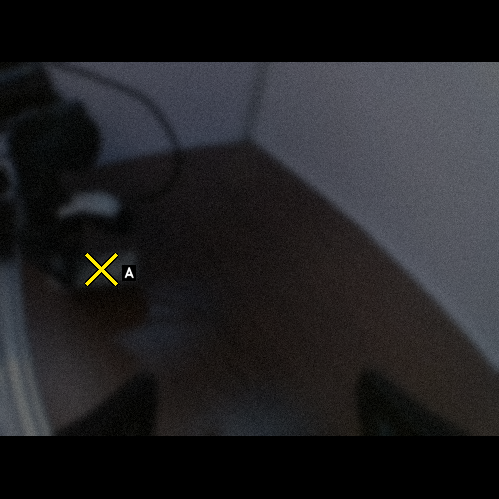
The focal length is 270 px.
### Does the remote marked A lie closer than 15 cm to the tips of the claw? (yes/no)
No

